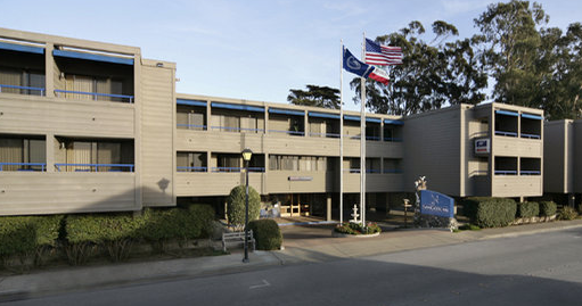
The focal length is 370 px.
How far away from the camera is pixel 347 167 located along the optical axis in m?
30.9

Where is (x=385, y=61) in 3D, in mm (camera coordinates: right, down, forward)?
(5424, -5170, 20071)

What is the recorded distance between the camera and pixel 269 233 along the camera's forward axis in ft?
57.2

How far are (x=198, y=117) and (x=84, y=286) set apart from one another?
1556cm

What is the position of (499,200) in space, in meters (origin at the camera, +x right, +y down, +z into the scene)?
(14.21, 3.23, 23.95)

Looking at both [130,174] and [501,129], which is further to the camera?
[501,129]

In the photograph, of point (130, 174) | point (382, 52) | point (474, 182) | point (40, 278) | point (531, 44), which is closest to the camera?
point (40, 278)

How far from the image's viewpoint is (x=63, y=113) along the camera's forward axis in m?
16.4

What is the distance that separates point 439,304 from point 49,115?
1615cm

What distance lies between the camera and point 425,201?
77.0 ft

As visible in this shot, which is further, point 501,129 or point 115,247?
point 501,129

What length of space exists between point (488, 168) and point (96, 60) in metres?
24.4

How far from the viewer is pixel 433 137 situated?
28.2m

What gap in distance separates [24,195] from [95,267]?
4126 mm

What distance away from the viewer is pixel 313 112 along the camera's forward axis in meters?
29.2

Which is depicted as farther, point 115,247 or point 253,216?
point 253,216

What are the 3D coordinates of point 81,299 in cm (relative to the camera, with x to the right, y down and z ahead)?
(-591, 416, 1179)

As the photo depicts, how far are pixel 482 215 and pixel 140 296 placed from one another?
20.1m

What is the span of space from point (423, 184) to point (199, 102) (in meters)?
16.1

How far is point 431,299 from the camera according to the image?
10.3 metres

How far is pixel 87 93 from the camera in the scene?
17525 mm

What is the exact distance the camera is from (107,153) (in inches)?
744

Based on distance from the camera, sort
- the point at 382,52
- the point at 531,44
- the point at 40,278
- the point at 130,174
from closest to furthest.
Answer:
the point at 40,278
the point at 130,174
the point at 382,52
the point at 531,44
